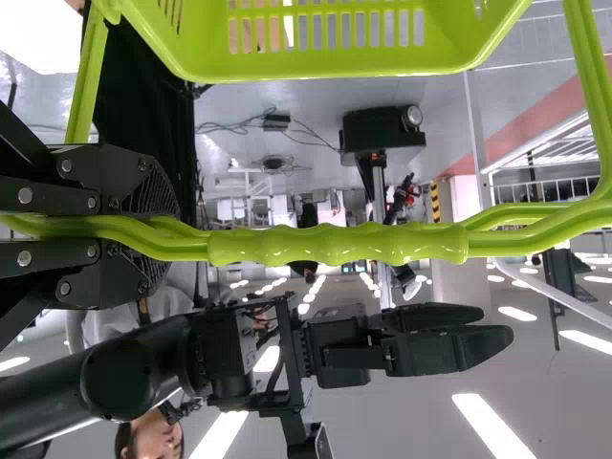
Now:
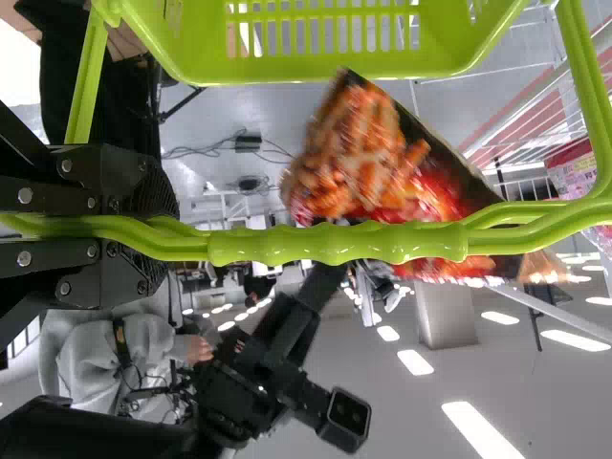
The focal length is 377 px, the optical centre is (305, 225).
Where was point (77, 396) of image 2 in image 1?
hidden
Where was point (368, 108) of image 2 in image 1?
moved
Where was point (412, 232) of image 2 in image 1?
moved
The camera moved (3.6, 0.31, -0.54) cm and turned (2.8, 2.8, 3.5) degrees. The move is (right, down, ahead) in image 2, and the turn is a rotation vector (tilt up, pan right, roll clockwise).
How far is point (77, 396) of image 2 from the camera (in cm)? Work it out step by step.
Same point in image 1: hidden, so can't triangulate
Depth by eye ≈ 121.2 cm
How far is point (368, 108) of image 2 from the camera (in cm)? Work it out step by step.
Same point in image 1: it moved, so can't triangulate
Depth by eye ≈ 23.2 cm
